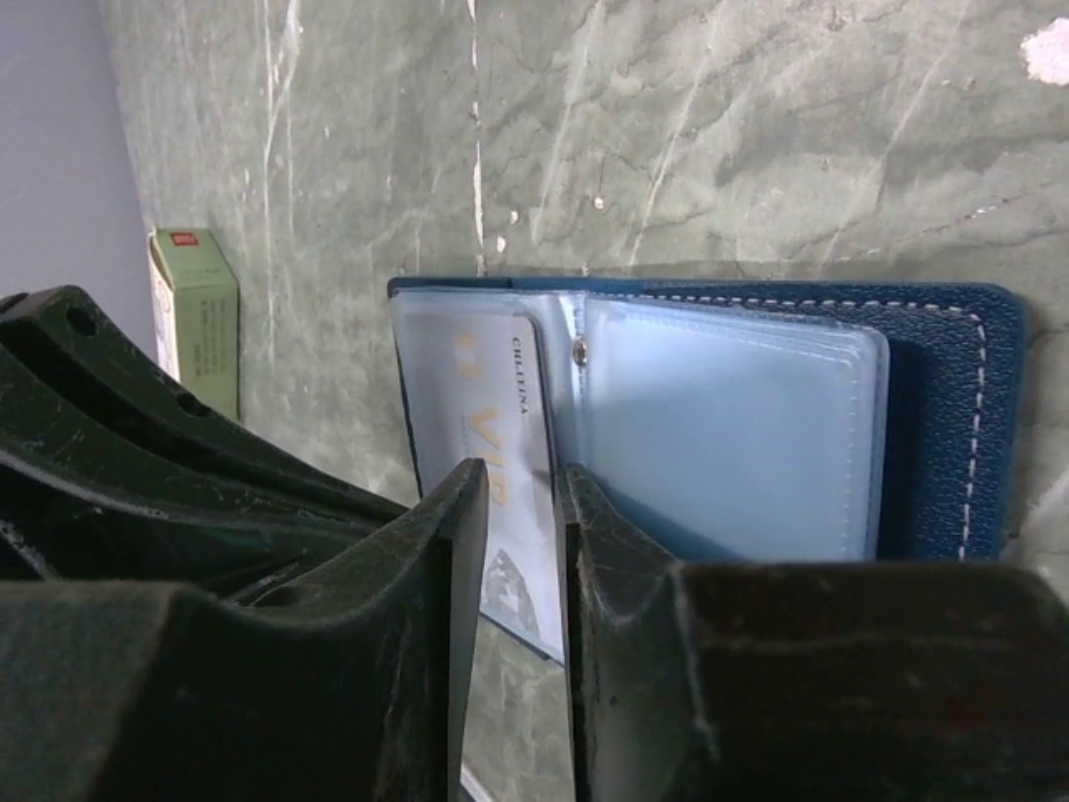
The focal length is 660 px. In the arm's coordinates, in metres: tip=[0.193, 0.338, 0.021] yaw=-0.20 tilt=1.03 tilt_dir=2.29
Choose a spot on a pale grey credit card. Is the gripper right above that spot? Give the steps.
Pale grey credit card: pixel (473, 376)
Where the gripper would land: (535, 469)
Gap right in the picture ≈ -0.024 m
Gap up in the picture ≈ 0.016 m
Picture right, in the arm's axes = (cos(yaw), sin(yaw)) = (cos(-0.20), sin(-0.20)) = (0.980, -0.199)
Picture up, in the arm's axes = (-sin(yaw), cos(yaw)) = (0.199, 0.980)
Move = gap right · picture right + gap up · picture up = -0.024 · (0.980, -0.199) + 0.016 · (0.199, 0.980) = (-0.020, 0.020) m
Goal = tip + move = (0.193, 0.338) + (-0.020, 0.020) = (0.173, 0.358) m
Distance to move = √((-0.020)² + 0.020²) = 0.028 m
Lined up (within 0.02 m)? 0.028 ≥ 0.02, so no
